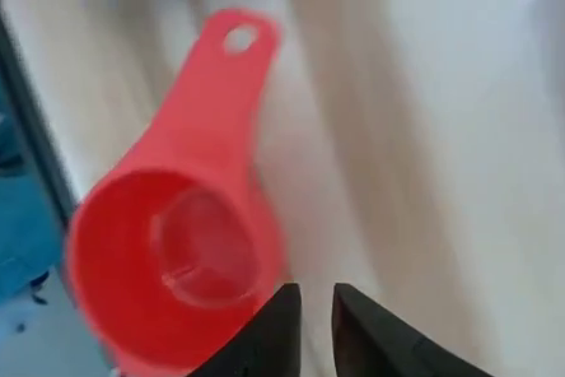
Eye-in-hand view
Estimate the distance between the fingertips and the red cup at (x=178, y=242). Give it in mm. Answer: Around 118 mm
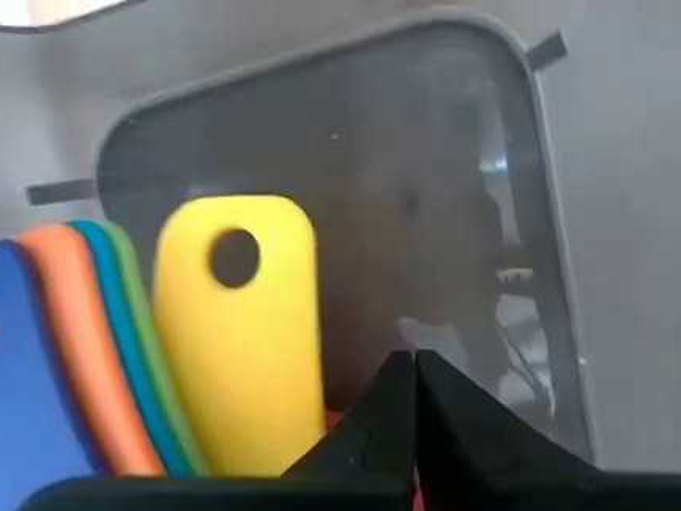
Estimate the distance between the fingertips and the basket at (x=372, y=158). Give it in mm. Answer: Around 58 mm
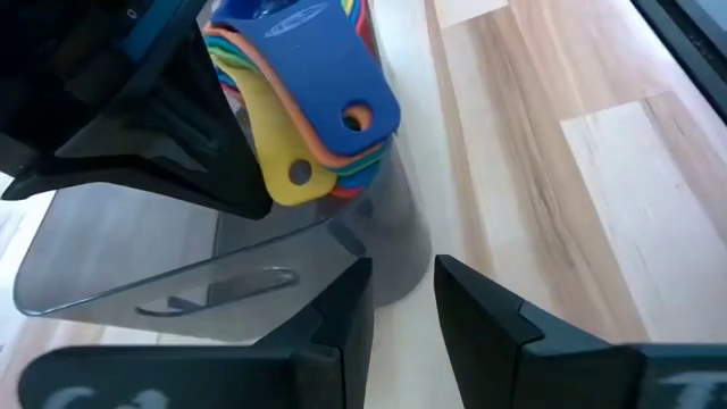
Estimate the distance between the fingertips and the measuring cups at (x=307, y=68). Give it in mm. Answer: Around 75 mm
